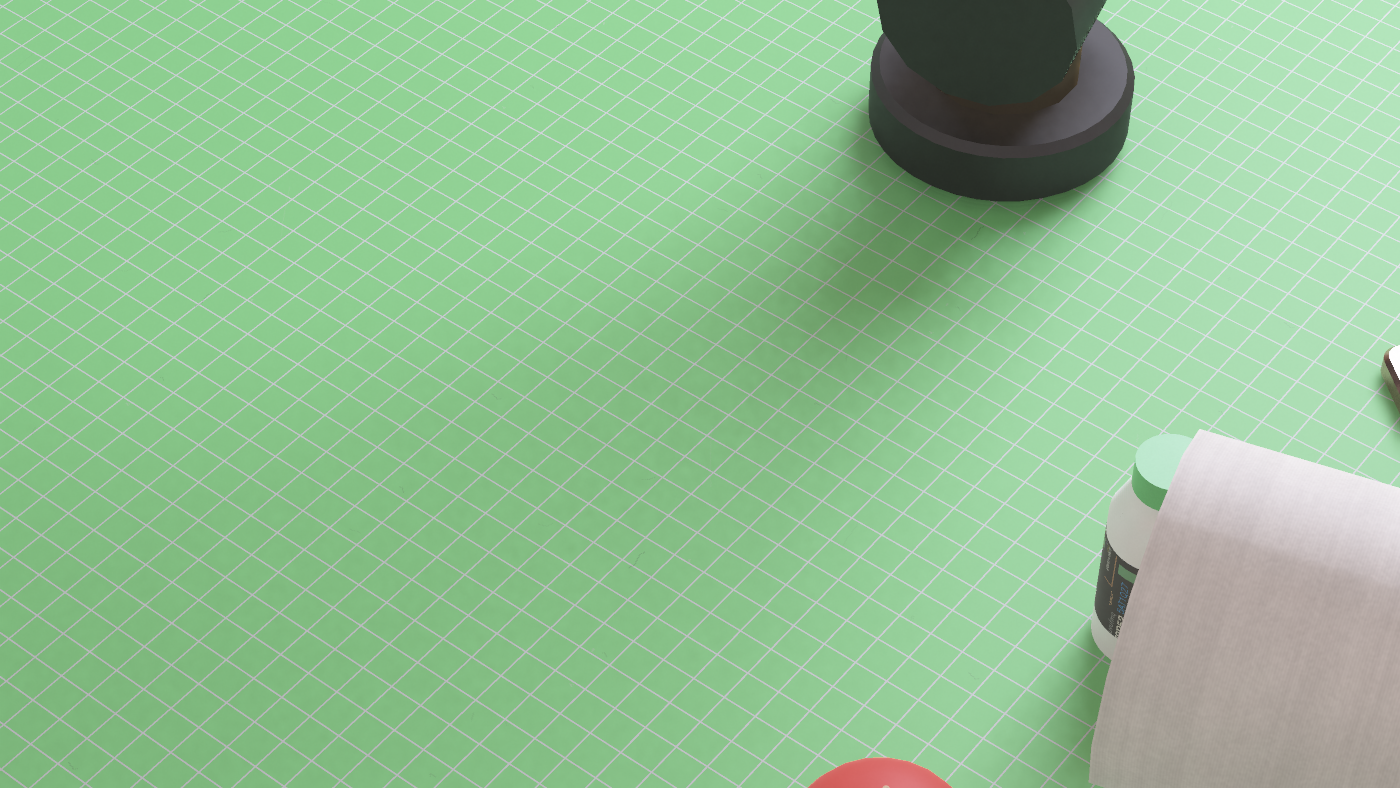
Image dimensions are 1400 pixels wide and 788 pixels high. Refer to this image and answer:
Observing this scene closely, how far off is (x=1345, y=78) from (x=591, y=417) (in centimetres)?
43.7

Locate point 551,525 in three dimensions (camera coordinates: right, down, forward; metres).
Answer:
(-0.063, 0.056, 1.201)

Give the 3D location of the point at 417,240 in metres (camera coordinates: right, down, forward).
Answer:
(-0.133, -0.072, 1.324)

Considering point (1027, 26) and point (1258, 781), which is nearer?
point (1258, 781)

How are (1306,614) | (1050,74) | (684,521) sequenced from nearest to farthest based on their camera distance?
(1306,614)
(684,521)
(1050,74)

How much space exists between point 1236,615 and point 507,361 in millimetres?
836

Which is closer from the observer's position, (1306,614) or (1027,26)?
(1306,614)

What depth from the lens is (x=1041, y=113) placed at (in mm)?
1333

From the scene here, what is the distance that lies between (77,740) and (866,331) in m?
0.40

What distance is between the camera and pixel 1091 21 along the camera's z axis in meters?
1.28

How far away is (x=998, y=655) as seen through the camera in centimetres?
115.1

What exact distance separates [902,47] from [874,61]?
0.06m

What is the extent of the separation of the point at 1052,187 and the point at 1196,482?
881 millimetres

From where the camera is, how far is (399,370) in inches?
49.79

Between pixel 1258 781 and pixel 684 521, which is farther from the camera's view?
pixel 684 521

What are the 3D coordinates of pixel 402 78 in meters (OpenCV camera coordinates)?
(-0.149, -0.158, 1.406)

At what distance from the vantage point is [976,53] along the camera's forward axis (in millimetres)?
1290

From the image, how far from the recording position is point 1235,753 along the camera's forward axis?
0.46 metres

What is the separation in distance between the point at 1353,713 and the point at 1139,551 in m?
0.65

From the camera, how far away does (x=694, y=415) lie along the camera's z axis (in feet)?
4.08

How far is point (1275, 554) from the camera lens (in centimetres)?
45.5

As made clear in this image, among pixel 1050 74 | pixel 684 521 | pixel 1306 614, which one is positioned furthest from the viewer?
pixel 1050 74

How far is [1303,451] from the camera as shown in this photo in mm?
1230
